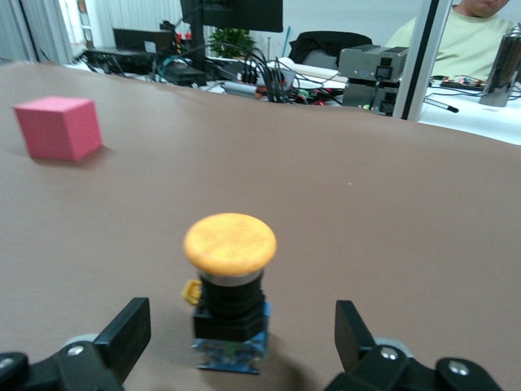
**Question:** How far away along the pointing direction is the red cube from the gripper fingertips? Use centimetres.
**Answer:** Around 19.4 centimetres to go.

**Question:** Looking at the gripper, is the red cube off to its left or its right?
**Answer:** That's left.

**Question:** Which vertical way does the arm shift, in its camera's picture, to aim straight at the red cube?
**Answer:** Should be up.

